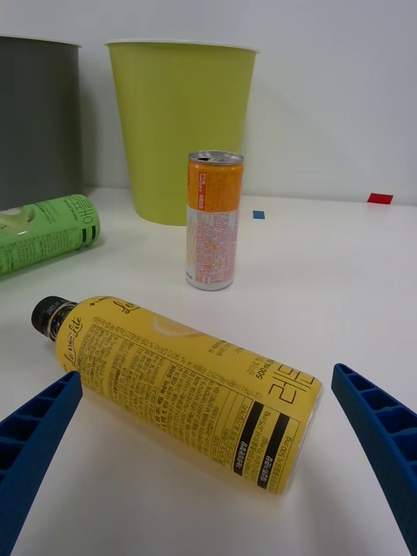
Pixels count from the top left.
Between the spot at pixel 135,470 and the upright orange-and-white can at 215,220, the nearer to the camera turns out to be the spot at pixel 135,470.
Between the lime bin at 181,122 and the spot at pixel 381,188, the nearer to the camera turns out to be the lime bin at 181,122.
Between the spot at pixel 175,93 and the yellow-label plastic bottle at 182,392, the nearer to the camera turns out to be the yellow-label plastic bottle at 182,392.
